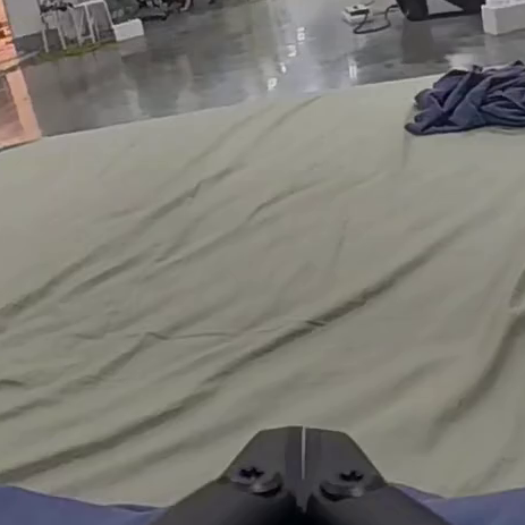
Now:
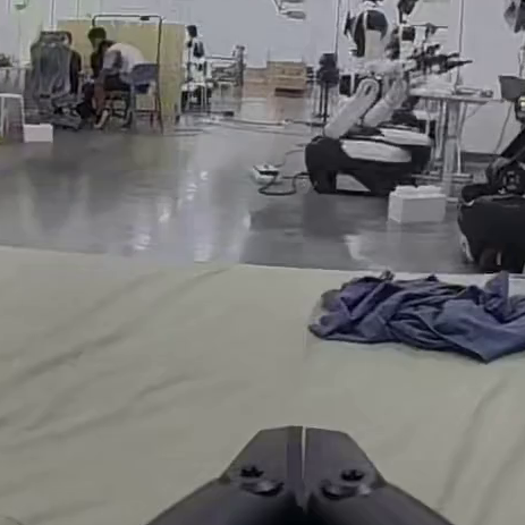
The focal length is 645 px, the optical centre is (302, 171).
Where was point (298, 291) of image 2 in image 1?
[393, 99]
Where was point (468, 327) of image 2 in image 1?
out of view
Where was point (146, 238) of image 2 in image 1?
[255, 98]
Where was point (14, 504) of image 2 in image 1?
[152, 321]
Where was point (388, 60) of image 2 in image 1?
out of view
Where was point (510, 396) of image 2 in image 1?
out of view
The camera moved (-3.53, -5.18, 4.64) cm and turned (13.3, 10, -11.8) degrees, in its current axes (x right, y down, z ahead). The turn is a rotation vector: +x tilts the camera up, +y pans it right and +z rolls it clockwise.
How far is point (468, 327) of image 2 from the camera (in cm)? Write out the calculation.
In image 1: out of view, so can't triangulate
Depth ≈ 86.4 cm
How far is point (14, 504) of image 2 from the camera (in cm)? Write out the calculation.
In image 1: (152, 321)
Lens distortion: too large to triangulate
Depth ≈ 46.0 cm
